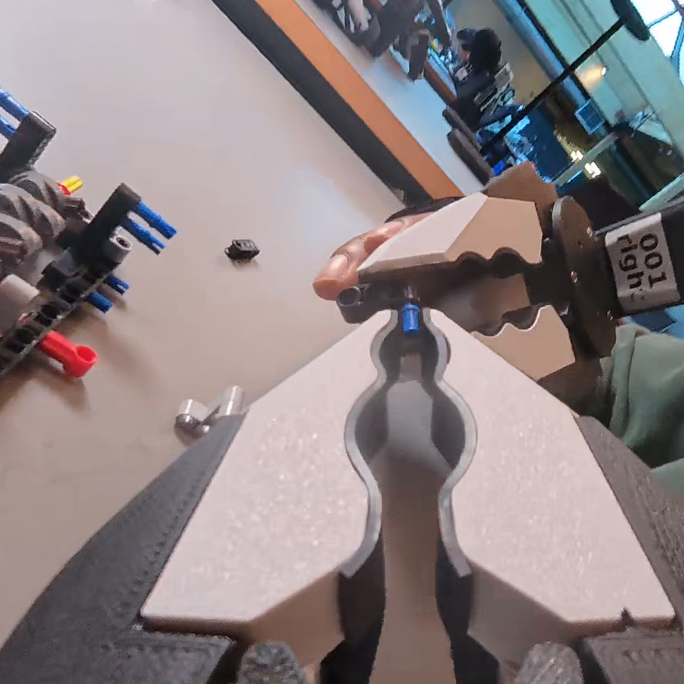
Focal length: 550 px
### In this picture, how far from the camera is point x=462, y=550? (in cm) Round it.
Maybe 7 centimeters.

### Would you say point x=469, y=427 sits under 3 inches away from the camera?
nope

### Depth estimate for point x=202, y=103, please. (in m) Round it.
Around 0.43 meters.

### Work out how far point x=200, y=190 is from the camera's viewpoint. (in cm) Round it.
Maybe 34 centimeters.

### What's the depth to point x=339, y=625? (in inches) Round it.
Point x=339, y=625 sits about 3 inches away.

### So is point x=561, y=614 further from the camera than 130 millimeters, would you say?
nope

